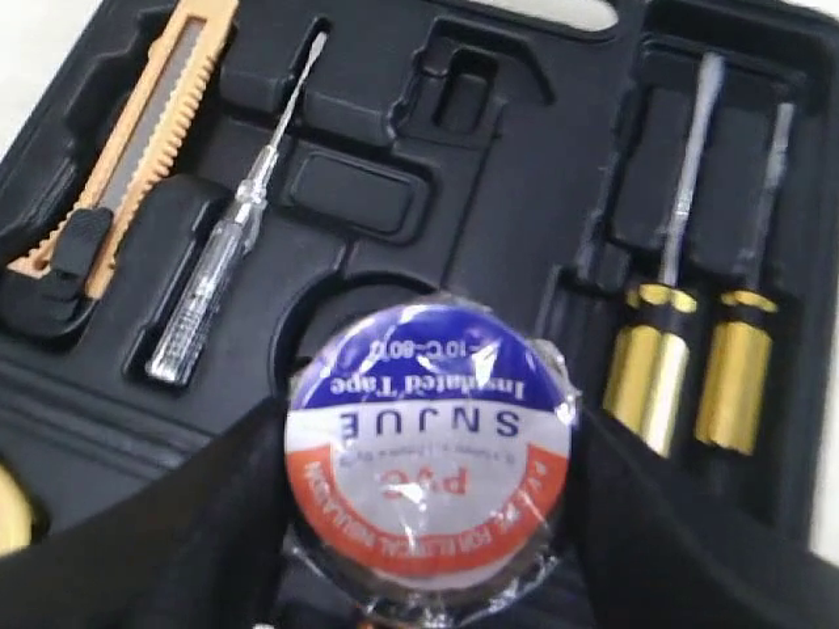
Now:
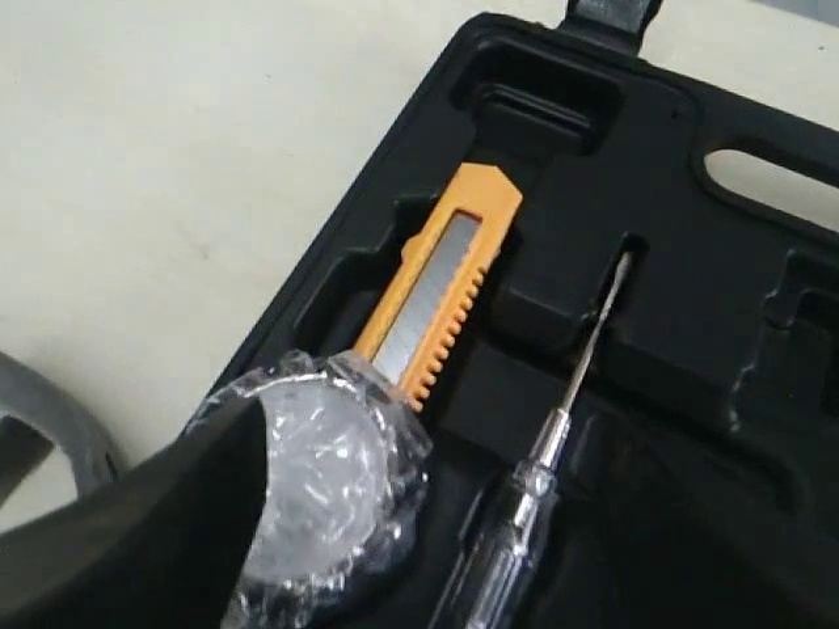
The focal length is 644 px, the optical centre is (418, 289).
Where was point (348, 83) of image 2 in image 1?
out of view
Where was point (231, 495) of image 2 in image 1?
on the gripper
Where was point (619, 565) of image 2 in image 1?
on the gripper
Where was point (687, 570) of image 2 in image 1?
on the gripper
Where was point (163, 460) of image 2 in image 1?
on the gripper
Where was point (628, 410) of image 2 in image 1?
[323, 155]
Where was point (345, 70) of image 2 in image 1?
out of view
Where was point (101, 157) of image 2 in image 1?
out of view
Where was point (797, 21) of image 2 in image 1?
out of view
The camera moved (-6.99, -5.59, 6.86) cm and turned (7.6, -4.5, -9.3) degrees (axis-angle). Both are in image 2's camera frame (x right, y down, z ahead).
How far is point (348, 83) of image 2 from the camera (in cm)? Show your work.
Match in image 1: out of view, so can't triangulate
Depth by eye: about 26.0 cm
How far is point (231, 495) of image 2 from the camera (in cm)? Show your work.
Match in image 1: it moves with the camera, so can't triangulate
Depth by eye: about 9.1 cm
